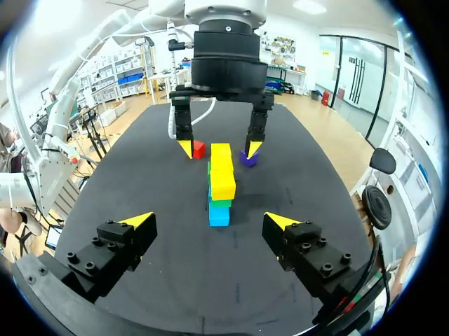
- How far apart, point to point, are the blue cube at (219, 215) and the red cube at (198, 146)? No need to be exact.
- Around 18 cm, point to point.
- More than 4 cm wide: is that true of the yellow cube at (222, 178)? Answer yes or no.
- No
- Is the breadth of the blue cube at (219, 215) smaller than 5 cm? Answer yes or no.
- Yes
